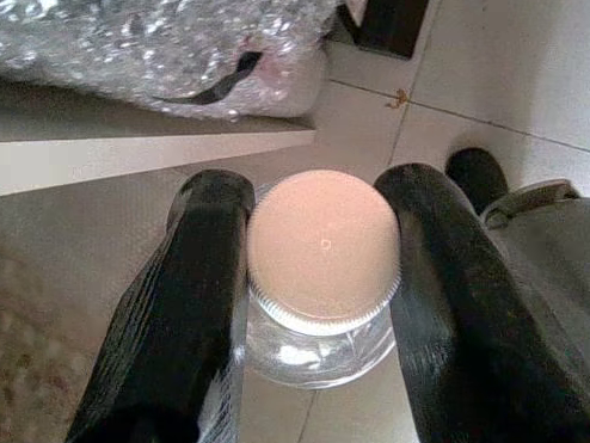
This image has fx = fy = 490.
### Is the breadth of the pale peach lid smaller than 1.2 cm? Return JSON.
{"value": false}

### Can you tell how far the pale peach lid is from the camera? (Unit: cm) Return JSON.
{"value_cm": 8.1}

